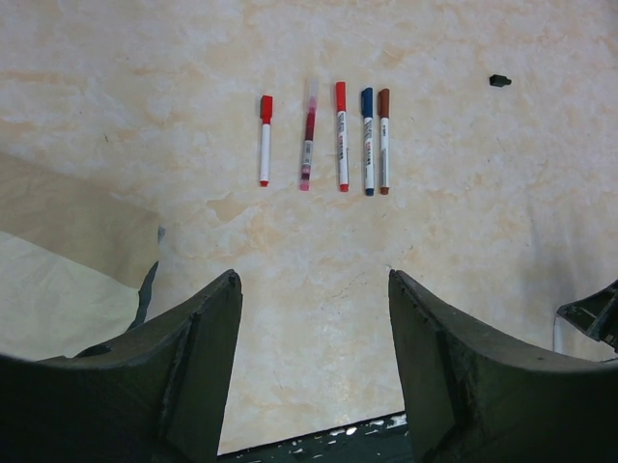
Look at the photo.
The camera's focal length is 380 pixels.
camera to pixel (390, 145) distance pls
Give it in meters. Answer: It's about 0.485 meters away.
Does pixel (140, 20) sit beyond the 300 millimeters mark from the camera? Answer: yes
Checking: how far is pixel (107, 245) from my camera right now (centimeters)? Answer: That's 32.1 centimeters.
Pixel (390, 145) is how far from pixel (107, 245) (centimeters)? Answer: Roughly 34.4 centimeters.
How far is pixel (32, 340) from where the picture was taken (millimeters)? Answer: Estimated at 295 millimeters.
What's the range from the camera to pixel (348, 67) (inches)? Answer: Close to 19.1 inches.
